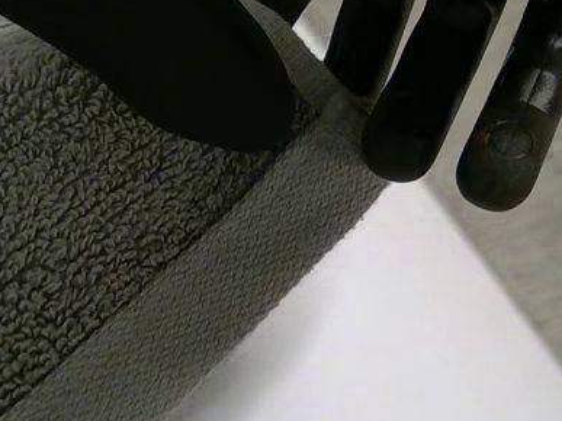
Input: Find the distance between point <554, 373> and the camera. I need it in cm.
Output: It's 52.7cm away.
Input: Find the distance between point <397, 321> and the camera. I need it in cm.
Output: It's 36.3cm away.
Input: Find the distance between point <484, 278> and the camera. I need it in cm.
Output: It's 54.2cm away.
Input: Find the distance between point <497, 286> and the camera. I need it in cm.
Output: It's 55.5cm away.
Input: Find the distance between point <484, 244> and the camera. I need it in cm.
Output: It's 56.1cm away.
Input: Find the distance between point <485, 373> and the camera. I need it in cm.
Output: It's 41.1cm away.
